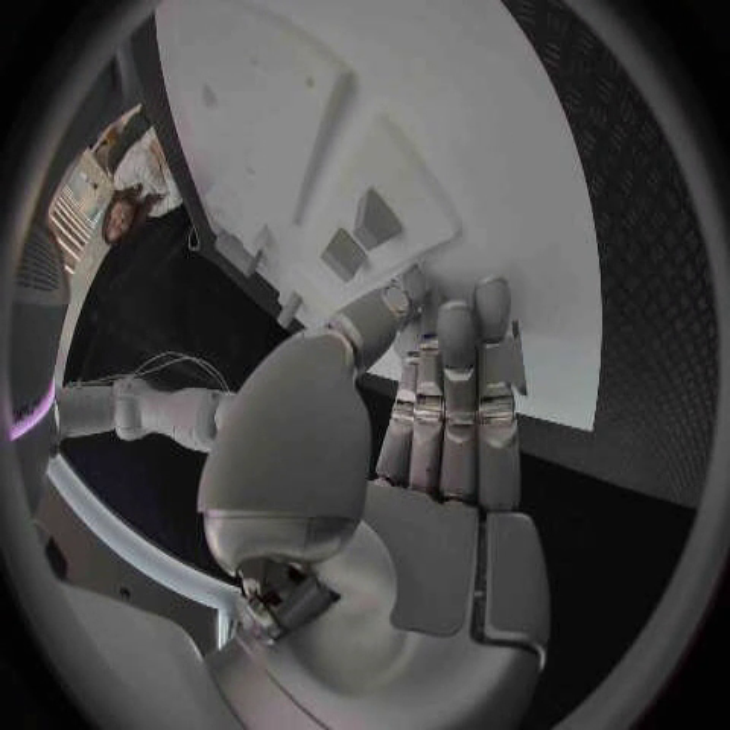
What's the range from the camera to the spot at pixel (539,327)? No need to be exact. 9 cm
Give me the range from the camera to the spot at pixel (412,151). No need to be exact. 6 cm
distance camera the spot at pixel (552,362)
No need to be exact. 10 cm
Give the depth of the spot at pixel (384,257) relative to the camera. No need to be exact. 12 cm
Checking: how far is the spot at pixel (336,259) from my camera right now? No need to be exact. 11 cm
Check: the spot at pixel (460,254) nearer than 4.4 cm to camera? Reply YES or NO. NO
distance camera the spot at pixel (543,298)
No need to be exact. 8 cm
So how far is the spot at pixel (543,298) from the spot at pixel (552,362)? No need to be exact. 5 cm
